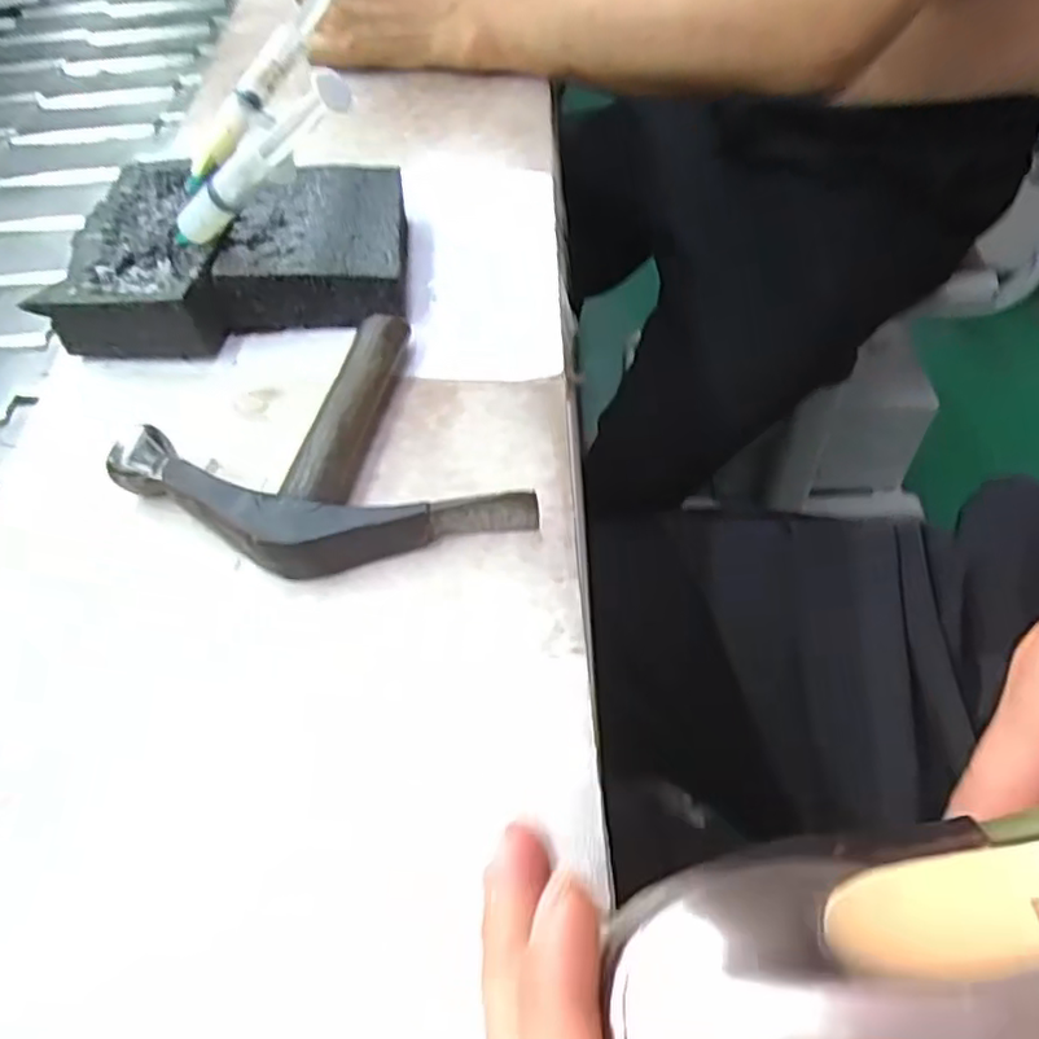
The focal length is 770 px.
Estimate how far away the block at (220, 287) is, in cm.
39.0
